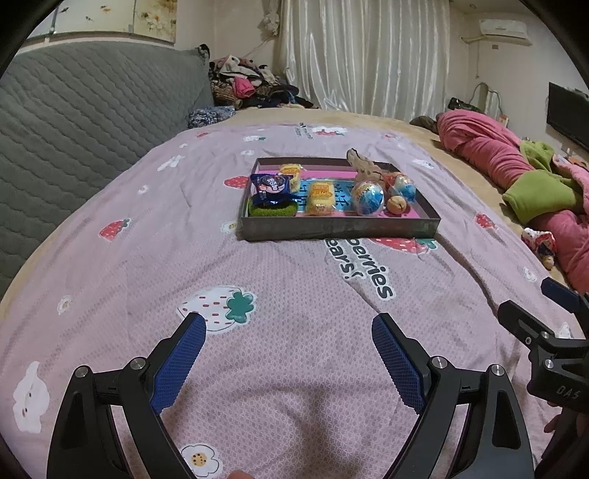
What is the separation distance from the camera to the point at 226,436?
0.118 m

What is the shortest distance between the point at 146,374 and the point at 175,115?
1.224 metres

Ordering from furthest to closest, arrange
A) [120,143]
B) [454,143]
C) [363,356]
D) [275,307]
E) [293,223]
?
[454,143] > [120,143] > [293,223] > [275,307] > [363,356]

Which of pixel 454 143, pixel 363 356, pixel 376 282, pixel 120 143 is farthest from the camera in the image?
pixel 454 143

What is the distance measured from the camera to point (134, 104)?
0.578 m

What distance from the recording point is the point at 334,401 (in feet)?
0.461

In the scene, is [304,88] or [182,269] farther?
[304,88]

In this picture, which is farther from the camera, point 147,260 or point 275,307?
point 147,260

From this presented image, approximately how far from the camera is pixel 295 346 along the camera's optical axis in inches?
7.18

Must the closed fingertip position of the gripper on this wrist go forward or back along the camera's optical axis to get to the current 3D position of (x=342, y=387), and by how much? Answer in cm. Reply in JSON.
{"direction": "forward", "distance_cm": 1.9}

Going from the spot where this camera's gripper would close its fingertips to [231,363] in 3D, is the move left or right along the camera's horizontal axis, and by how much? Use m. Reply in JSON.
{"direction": "left", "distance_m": 0.048}

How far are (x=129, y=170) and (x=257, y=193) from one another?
46.4cm

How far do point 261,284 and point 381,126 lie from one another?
3.933ft

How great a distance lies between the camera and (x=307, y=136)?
0.685 m

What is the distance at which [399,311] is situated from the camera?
0.204 m

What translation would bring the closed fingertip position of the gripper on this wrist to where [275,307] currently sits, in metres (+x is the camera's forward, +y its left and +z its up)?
(0.085, 0.015, -0.018)

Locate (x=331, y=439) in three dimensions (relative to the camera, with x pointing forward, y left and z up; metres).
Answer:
(0.117, -0.028, -0.130)

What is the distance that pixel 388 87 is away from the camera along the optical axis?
2002 millimetres

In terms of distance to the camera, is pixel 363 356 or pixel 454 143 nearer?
pixel 363 356

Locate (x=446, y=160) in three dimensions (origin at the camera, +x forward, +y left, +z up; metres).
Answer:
(0.665, -0.590, 0.349)

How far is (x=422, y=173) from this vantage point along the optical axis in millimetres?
497

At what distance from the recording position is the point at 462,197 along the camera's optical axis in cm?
42.3

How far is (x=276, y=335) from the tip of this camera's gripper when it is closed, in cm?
7.3

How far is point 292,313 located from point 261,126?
803mm

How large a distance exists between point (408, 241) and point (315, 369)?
0.238 metres

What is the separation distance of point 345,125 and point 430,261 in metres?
0.950

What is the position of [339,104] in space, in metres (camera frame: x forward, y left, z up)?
(2.112, -0.541, 1.643)
